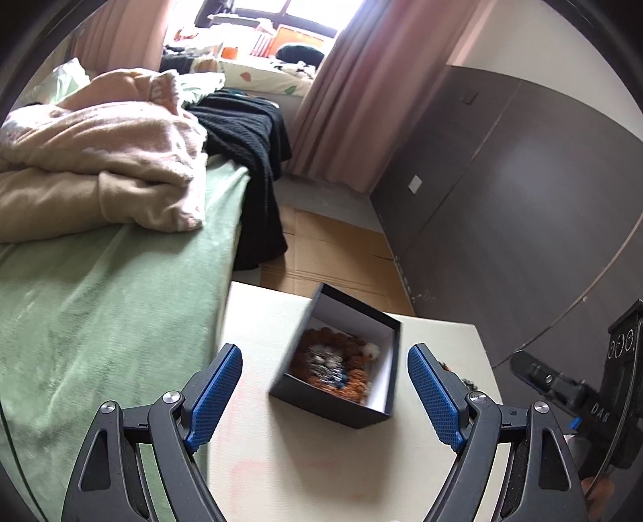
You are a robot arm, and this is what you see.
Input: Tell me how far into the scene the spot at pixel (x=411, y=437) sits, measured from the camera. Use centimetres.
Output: 23.3 cm
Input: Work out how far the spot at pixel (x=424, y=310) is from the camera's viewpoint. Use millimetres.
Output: 1022 mm
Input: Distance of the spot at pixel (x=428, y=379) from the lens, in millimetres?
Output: 91 mm
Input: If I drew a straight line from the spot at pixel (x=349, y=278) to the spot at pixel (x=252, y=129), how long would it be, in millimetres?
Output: 712 mm
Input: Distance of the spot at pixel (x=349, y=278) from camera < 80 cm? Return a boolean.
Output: False
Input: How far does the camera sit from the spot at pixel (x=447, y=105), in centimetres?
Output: 100.2 cm
